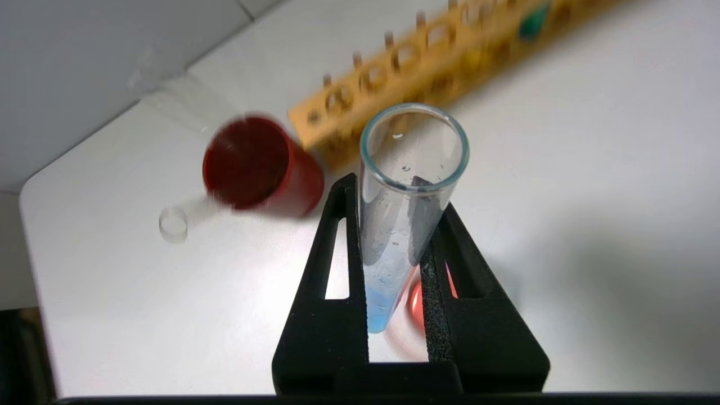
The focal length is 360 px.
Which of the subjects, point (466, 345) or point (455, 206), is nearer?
point (466, 345)

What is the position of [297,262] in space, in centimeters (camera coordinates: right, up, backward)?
(-5.8, -6.2, -35.8)

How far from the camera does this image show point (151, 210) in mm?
421

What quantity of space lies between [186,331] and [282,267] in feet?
0.42

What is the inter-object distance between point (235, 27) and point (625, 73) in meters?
0.40

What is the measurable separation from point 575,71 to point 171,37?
0.41 meters

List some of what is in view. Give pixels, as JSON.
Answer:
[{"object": "tube", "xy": [402, 224]}]

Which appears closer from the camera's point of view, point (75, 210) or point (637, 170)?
point (637, 170)

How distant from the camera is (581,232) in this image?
0.29 m

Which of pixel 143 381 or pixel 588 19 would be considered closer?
pixel 588 19

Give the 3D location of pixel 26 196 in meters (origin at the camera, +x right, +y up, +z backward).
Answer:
(-0.446, 0.005, -0.486)

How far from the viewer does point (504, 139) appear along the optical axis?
32.4cm

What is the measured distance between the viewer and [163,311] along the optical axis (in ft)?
1.29

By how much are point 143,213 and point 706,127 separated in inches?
21.57

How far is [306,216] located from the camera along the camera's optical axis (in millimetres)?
364

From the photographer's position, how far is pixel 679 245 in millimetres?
274

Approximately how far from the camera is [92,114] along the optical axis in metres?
0.44

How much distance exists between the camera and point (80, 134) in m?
0.46
